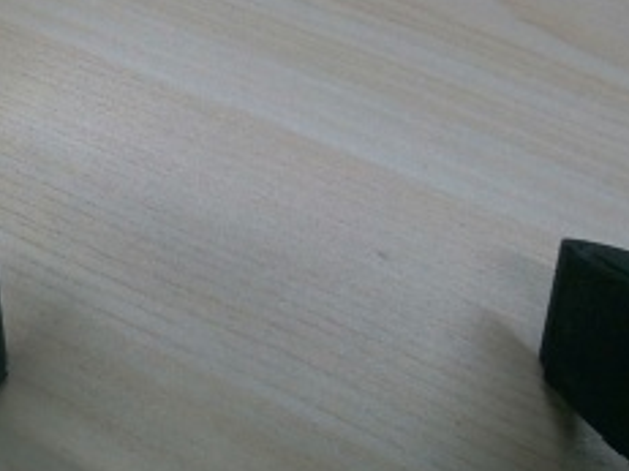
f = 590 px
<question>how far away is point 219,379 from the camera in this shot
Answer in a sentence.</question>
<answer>Point 219,379 sits about 9.9 centimetres away.</answer>
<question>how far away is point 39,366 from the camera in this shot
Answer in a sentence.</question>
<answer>Point 39,366 sits about 9.4 centimetres away.</answer>
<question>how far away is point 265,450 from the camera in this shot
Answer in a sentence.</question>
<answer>Point 265,450 sits about 9.5 centimetres away.</answer>
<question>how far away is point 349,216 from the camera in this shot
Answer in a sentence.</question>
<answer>Point 349,216 sits about 11.6 centimetres away.</answer>
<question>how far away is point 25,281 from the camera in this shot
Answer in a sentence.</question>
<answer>Point 25,281 sits about 10.0 centimetres away.</answer>
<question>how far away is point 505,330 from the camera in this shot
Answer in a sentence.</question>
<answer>Point 505,330 sits about 11.1 centimetres away.</answer>
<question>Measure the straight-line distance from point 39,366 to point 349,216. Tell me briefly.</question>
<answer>Straight line: 6.3 centimetres.</answer>
